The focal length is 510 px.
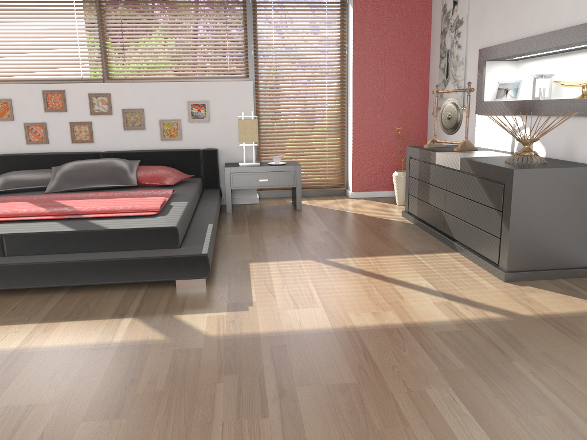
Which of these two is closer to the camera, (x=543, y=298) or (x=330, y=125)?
(x=543, y=298)

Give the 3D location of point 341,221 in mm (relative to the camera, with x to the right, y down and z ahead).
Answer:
(406, 12, 4266)

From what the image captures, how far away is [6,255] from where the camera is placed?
2.73 meters

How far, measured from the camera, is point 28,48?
4.87m

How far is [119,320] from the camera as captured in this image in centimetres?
233

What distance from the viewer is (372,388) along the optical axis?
173 cm

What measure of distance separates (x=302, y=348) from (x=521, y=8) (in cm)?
288

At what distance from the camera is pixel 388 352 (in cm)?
198

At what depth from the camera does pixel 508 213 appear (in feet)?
8.85

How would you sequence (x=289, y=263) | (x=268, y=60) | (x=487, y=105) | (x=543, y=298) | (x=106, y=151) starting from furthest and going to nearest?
(x=268, y=60)
(x=106, y=151)
(x=487, y=105)
(x=289, y=263)
(x=543, y=298)

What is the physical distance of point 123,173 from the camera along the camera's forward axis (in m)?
4.21

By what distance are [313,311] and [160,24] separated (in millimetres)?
3749

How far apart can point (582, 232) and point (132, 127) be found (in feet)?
12.7

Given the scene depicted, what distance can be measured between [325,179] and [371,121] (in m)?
0.78

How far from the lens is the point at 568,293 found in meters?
2.55

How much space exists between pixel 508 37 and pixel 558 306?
217cm

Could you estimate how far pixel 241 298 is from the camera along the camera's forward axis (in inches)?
101

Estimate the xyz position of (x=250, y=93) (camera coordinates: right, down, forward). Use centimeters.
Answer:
(-41, -123, 492)

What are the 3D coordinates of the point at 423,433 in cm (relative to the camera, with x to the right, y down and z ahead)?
(38, 62, 148)

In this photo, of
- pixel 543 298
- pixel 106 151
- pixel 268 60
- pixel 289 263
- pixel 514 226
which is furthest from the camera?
pixel 268 60

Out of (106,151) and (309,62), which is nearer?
(106,151)

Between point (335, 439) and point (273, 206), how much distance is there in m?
3.60

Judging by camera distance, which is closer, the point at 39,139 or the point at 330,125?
the point at 39,139
